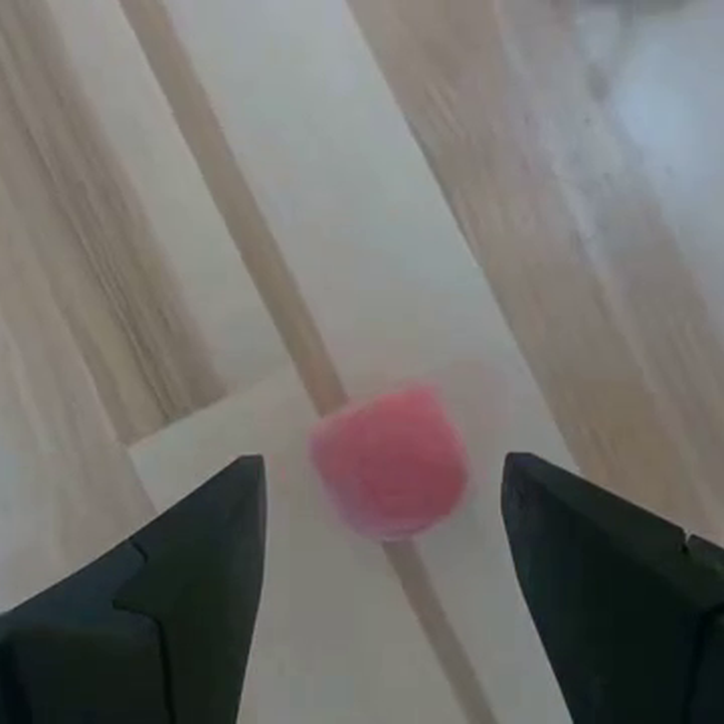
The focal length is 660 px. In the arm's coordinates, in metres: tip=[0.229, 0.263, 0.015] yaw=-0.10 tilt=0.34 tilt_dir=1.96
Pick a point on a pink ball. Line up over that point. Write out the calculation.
Pink ball: at (387, 443)
Spot straight below the gripper: (395, 452)
Offset right in the picture ≈ -0.002 m
Offset up in the picture ≈ 0.002 m
Picture right, in the arm's axes = (cos(yaw), sin(yaw)) = (cos(-0.10), sin(-0.10)) = (0.995, -0.100)
Picture up, in the arm's axes = (-sin(yaw), cos(yaw)) = (0.100, 0.995)
Move = offset right × picture right + offset up × picture up = -0.002 × (0.995, -0.100) + 0.002 × (0.100, 0.995) = (-0.002, 0.002) m
New position = tip + move = (0.229, 0.263) + (-0.002, 0.002) = (0.227, 0.265) m
Length of the move = √((-0.002)² + 0.002²) = 0.003 m
Lined up before moving (within 0.02 m)? 0.003 < 0.02, so yes
